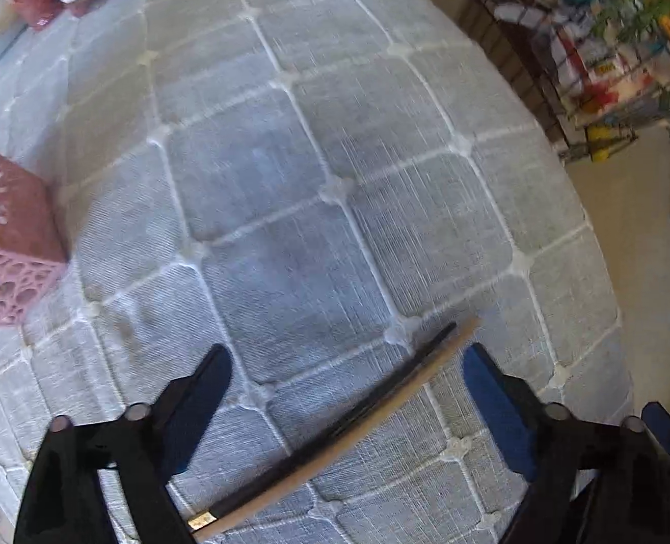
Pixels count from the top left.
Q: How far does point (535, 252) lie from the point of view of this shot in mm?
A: 144
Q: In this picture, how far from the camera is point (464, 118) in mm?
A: 149
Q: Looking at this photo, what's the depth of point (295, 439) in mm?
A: 130
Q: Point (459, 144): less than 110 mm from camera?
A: No.
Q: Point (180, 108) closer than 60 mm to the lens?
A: No.
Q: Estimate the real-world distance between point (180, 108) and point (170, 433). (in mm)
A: 156
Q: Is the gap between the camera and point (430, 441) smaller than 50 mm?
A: No.
